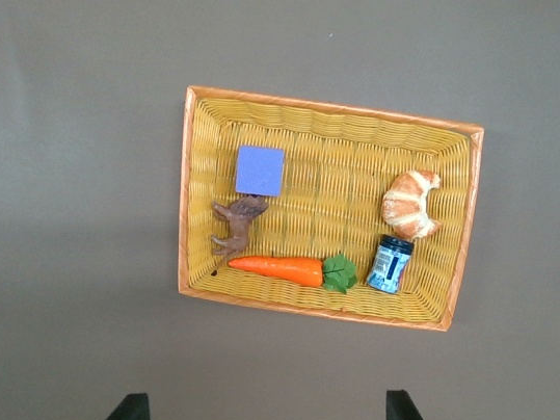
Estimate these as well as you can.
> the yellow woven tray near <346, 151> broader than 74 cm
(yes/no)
No
